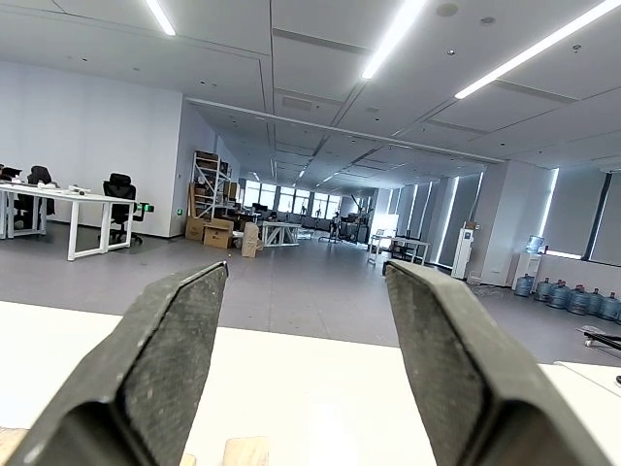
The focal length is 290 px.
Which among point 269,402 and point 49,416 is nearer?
point 49,416

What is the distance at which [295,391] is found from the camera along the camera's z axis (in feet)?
1.16

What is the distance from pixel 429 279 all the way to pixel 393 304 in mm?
21

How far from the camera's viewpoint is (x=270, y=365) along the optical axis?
399 mm

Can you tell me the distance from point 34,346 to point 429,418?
0.46 m

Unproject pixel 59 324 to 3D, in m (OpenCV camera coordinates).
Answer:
(-0.346, 0.102, 0.412)

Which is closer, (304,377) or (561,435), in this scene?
(561,435)

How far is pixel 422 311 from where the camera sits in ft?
0.23

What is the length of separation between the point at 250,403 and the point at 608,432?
1.500 ft

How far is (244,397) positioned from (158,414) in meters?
0.30

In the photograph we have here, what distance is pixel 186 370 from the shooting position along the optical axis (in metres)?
0.07

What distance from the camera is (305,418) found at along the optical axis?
12.20 inches

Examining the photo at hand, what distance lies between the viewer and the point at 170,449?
2.58 inches

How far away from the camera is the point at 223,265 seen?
0.10 metres

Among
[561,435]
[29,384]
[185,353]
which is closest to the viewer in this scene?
[561,435]

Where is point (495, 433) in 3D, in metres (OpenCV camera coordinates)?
(0.034, 0.033, 0.053)

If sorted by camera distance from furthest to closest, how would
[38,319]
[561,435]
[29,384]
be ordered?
[38,319]
[29,384]
[561,435]

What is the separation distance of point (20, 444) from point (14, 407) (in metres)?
0.33

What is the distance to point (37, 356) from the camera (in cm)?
33.5

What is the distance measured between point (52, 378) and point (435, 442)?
389 mm

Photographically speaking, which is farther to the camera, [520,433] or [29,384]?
[29,384]

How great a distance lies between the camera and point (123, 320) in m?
0.06

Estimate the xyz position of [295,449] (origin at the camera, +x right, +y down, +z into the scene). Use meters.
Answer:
(-0.010, 0.179, 0.267)
